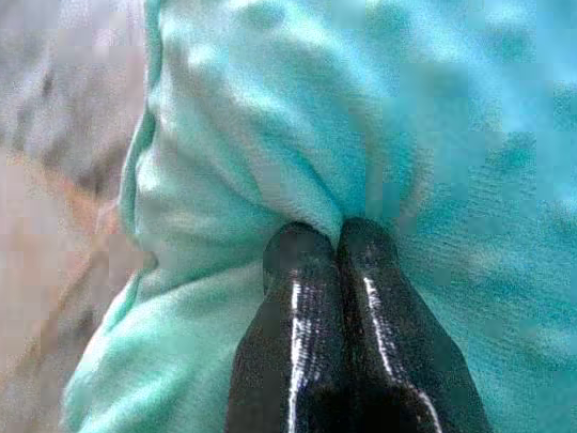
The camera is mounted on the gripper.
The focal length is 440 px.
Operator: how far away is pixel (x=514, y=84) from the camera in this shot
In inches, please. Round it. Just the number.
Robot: 4
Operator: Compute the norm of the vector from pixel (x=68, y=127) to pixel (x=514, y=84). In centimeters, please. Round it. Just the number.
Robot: 48
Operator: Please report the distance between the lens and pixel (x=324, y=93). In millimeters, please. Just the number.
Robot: 92
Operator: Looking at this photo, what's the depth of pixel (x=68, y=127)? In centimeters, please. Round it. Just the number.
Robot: 48
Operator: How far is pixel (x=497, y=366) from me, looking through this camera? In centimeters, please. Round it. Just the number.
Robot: 9
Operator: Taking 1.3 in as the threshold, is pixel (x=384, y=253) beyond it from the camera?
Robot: Yes
